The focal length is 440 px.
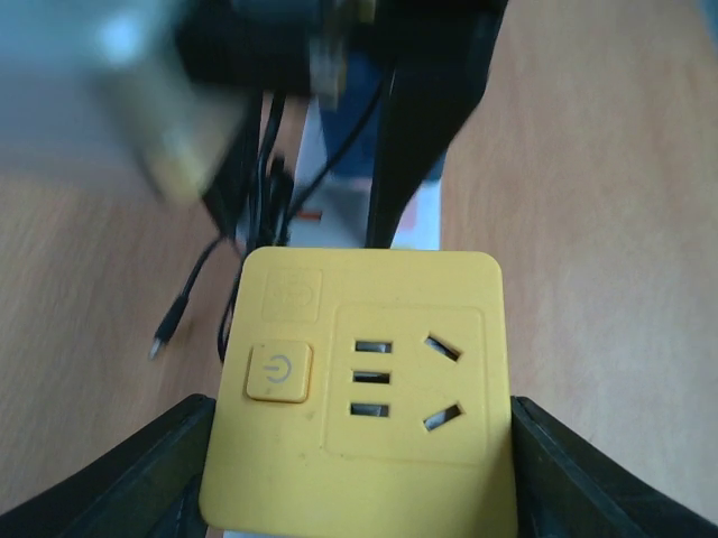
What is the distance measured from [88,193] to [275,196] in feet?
0.651

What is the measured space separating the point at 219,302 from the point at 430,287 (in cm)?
17.0

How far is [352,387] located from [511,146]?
0.744 ft

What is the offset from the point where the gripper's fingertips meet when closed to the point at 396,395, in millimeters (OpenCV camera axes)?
(7, -8, -9)

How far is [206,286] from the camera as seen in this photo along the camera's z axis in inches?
9.57

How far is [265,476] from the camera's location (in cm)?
8.2

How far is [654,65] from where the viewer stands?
288mm

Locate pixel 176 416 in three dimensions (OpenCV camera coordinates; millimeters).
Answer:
(-33, 28, 82)

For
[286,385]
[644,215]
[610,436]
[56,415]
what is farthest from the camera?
[644,215]

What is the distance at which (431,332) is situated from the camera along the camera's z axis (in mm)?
91

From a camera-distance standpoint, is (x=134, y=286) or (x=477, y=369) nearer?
(x=477, y=369)

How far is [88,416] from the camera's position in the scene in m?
0.216

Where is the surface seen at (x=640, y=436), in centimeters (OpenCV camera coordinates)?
(12.5, 7.5, 19.1)

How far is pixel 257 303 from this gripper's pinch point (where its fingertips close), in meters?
0.034

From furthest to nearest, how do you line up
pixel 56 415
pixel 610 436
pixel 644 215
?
pixel 644 215, pixel 56 415, pixel 610 436

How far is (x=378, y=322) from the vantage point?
0.092 meters

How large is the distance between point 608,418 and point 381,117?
6.88 inches

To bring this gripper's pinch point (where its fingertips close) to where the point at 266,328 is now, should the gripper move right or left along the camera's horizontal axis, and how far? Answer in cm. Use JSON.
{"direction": "left", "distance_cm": 2.0}

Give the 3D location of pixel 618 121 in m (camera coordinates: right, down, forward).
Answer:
(0.164, -0.090, 0.270)

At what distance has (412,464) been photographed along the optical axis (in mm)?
81

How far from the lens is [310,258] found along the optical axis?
0.325ft

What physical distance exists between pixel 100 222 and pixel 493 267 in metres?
0.257

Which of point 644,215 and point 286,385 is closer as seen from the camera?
point 286,385

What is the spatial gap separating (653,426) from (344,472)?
0.177 m

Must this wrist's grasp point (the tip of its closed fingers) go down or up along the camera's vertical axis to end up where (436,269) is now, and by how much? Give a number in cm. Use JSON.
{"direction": "up", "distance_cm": 3.3}

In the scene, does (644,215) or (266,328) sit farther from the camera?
(644,215)

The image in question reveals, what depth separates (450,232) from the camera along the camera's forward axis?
0.803 feet
